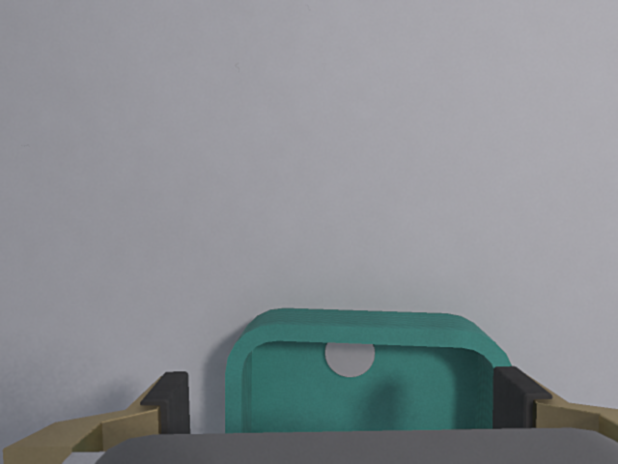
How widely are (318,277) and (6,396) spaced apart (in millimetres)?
166

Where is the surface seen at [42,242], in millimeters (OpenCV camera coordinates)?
(-126, 5, 207)

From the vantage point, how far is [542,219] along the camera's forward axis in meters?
0.19

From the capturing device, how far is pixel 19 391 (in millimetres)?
214

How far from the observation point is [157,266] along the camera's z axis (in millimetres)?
204

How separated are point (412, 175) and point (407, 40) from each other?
2.30 inches

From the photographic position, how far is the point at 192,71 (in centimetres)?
19.6

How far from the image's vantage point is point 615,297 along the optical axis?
19.4 centimetres

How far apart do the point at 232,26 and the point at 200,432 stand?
19.0cm

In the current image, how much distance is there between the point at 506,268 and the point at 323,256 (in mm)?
83

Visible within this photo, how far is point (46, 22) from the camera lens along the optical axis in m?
0.20

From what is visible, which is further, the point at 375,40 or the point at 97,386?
the point at 97,386

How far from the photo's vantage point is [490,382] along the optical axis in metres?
0.18

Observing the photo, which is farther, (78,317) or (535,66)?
(78,317)

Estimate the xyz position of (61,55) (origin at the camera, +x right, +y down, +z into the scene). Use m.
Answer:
(-0.113, -0.080, 0.199)

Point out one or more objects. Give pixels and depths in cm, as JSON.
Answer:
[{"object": "coin", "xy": [350, 358], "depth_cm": 19.8}, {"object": "tray", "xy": [371, 396], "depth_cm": 20.1}]

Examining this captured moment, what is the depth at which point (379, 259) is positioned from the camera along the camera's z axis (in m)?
0.20
